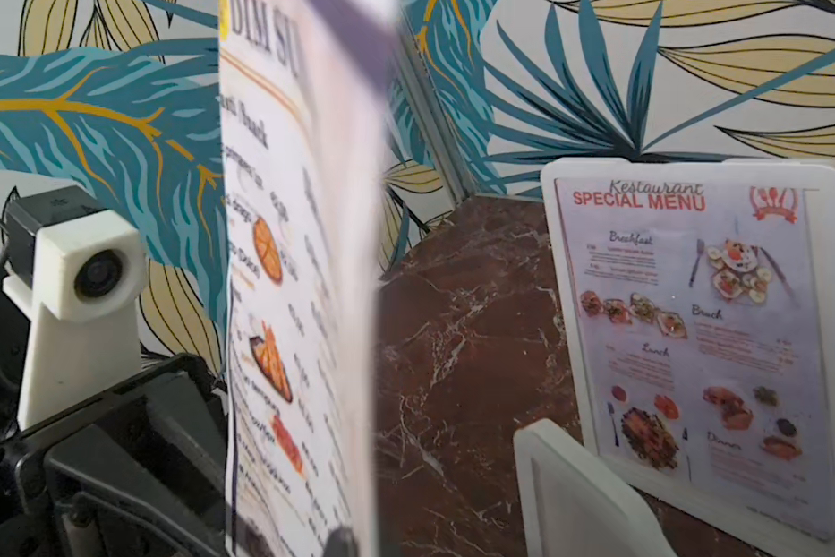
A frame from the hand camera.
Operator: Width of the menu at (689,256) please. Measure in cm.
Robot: 14.8
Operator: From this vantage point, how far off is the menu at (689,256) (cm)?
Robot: 33.8
